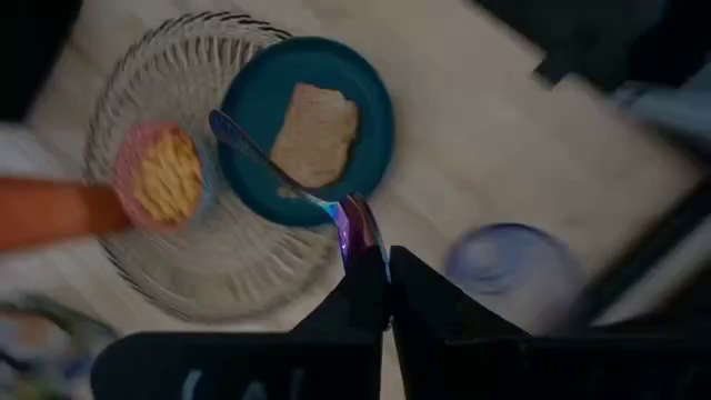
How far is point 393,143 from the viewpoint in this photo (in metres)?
0.349

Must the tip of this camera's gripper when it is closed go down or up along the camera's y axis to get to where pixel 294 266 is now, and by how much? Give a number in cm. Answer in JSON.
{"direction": "down", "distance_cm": 5.1}

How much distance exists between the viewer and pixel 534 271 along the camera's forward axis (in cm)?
35.4

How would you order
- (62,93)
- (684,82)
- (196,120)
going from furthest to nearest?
(62,93) → (196,120) → (684,82)

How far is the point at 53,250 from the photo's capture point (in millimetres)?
496

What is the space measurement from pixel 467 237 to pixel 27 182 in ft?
1.423

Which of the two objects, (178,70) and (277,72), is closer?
(277,72)

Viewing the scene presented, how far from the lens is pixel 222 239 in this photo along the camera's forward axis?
43.0cm

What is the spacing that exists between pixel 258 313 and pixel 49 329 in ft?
0.857

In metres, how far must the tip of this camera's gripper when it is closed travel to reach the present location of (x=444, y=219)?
0.277

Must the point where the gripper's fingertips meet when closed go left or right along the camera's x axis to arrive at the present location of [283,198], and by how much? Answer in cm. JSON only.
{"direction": "left", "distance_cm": 9.2}

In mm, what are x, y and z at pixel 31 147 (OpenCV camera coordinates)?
(-462, -80, 504)

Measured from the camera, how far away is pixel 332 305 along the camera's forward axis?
0.069 m

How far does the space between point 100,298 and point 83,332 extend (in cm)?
4.6

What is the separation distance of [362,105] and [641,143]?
26.8 centimetres

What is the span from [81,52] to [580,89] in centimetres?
61.3

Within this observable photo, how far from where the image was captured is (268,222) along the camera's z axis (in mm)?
416

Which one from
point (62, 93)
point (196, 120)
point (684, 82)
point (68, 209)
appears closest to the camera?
point (684, 82)

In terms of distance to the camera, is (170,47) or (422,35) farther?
(170,47)

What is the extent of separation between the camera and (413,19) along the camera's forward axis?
0.383 meters

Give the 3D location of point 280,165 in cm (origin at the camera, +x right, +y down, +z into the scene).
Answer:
(-8.5, -4.3, 39.5)

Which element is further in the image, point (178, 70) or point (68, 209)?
point (178, 70)

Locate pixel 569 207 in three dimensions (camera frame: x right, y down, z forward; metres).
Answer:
(0.205, 0.003, 0.348)

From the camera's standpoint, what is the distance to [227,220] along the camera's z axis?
1.405ft

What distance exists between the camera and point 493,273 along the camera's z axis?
36.3 cm

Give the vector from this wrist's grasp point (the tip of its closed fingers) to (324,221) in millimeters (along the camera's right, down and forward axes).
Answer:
(-46, 0, 274)

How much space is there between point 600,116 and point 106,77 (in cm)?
58.9
